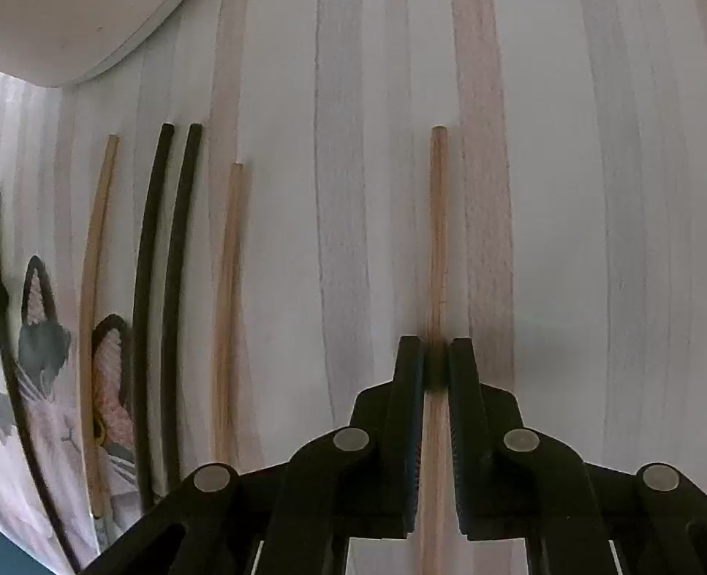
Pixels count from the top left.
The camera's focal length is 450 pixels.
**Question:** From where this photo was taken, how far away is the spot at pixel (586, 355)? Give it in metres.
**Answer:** roughly 0.124m

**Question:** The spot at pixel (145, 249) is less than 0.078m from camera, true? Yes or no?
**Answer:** no

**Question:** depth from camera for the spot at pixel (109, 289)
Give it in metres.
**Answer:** roughly 0.180m

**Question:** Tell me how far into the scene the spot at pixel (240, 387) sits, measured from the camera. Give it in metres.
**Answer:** roughly 0.163m

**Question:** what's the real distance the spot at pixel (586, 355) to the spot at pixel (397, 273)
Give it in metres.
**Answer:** roughly 0.065m

